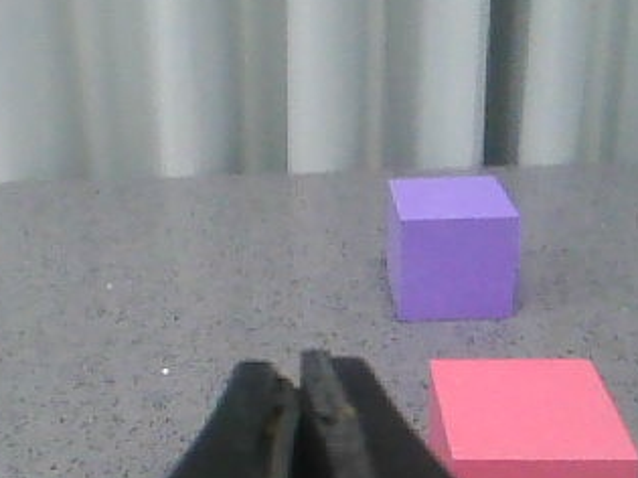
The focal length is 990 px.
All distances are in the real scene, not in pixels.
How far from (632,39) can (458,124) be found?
0.483ft

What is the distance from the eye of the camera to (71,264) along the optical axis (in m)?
0.607

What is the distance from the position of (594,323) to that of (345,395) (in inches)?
17.45

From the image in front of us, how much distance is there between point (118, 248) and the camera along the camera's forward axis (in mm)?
627

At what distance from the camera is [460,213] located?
51.2cm

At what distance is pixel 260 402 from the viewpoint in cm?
10.8

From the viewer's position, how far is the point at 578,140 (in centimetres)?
76.5

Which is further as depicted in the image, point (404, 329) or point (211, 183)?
point (211, 183)

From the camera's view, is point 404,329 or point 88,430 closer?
point 88,430

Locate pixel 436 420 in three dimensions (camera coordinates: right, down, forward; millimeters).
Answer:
(42, 65, 360)

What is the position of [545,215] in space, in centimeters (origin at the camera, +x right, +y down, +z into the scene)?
(15.0, -1.6, 66.2)

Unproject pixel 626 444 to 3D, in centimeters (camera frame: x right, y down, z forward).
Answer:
(10.0, 6.7, 33.0)

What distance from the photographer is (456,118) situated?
2.451 ft

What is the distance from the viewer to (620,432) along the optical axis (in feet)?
1.101

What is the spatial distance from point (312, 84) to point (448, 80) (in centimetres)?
10.2

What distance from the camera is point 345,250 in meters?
0.617

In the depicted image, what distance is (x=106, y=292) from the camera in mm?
569

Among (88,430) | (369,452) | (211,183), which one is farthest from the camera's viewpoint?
(211,183)

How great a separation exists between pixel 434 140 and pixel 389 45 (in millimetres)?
81

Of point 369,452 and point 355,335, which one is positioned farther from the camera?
point 355,335

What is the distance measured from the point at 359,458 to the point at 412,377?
39.3 centimetres

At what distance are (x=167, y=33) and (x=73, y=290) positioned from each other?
222mm

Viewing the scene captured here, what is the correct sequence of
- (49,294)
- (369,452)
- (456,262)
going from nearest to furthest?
1. (369,452)
2. (456,262)
3. (49,294)
